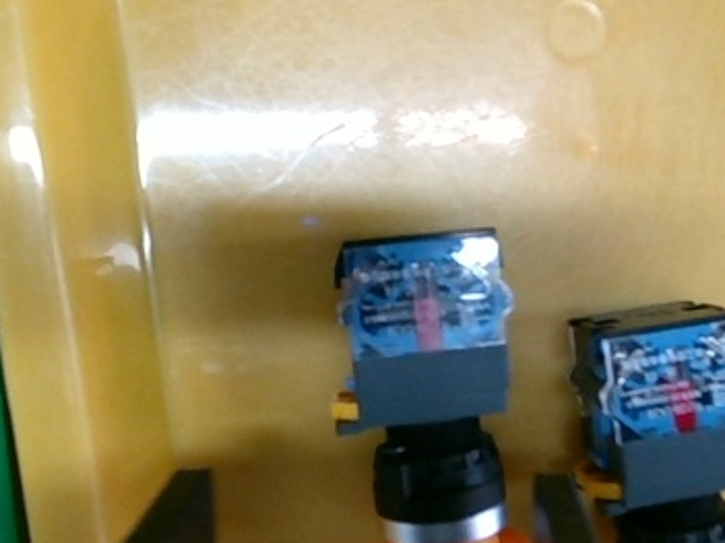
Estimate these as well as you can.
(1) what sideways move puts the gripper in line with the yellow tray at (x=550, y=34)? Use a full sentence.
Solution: Measured left/right from the fingertips, the yellow tray at (x=550, y=34) sits 4.1 cm to the right.
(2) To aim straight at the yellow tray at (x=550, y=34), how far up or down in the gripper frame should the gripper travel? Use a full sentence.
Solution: Aligning the fingers with the yellow tray at (x=550, y=34), as seen in the wrist camera, takes a vertical move of 10.1 cm up.
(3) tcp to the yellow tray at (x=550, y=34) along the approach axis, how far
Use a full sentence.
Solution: For the fingertips to be even with the yellow tray at (x=550, y=34), the arm must advance 4.4 cm.
